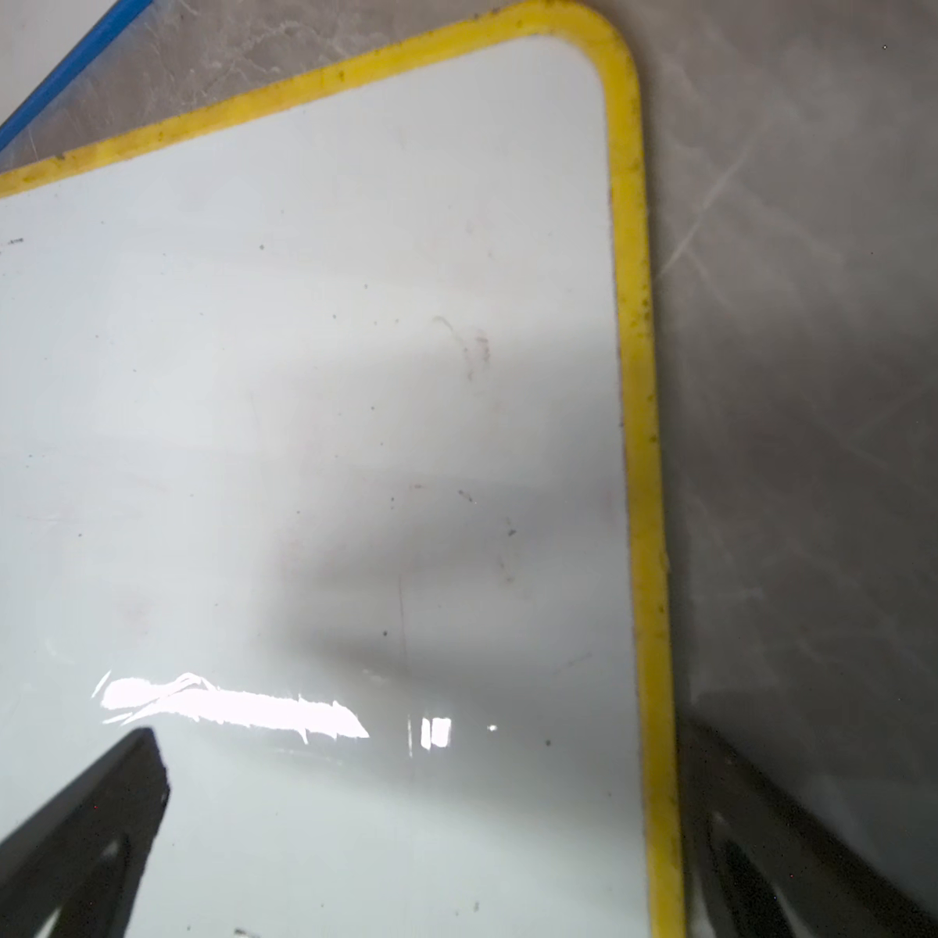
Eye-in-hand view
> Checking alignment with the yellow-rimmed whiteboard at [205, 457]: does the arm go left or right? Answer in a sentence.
With the gripper as reference, the yellow-rimmed whiteboard at [205, 457] sits to the left.
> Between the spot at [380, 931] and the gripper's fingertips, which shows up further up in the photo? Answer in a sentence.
In the photo, the gripper's fingertips appear further up.
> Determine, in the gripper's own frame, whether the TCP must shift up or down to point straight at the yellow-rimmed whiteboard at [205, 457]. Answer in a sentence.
In the end effector's frame, the vertical direction toward the yellow-rimmed whiteboard at [205, 457] is up.
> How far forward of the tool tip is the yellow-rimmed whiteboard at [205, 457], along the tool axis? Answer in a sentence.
The axial distance from the jaws to the yellow-rimmed whiteboard at [205, 457] is 0.055 m.
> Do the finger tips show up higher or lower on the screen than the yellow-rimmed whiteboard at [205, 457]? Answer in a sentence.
The finger tips are lower in the frame.
